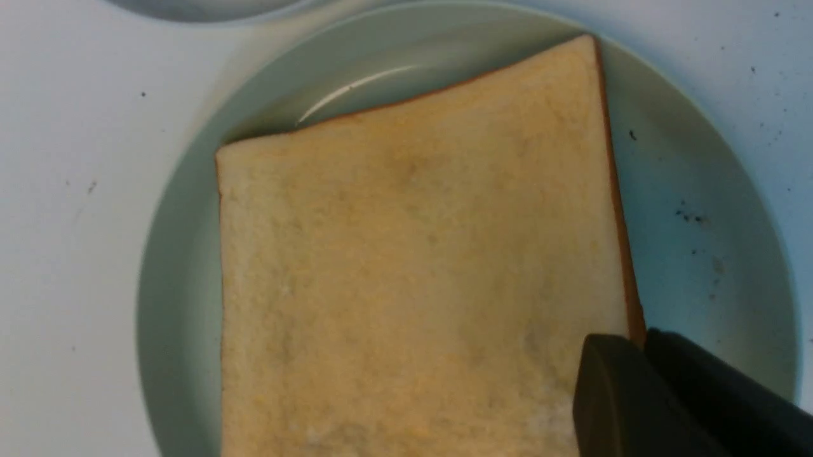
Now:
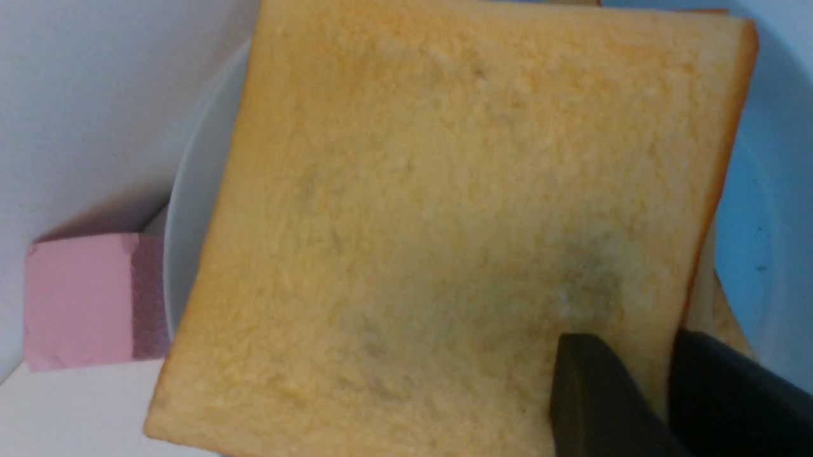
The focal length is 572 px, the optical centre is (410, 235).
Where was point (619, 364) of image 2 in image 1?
on the gripper
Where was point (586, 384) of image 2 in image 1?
on the gripper
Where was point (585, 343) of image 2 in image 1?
on the gripper
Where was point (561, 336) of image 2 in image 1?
on the gripper
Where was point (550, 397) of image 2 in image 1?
on the gripper
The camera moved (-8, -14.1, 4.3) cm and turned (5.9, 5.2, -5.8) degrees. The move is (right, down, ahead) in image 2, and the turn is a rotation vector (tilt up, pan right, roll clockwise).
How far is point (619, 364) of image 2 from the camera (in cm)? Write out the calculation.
Match in image 1: it moves with the camera, so can't triangulate
Depth: about 10.1 cm
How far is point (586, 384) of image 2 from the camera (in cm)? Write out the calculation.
Match in image 1: it moves with the camera, so can't triangulate
Depth: about 9.4 cm
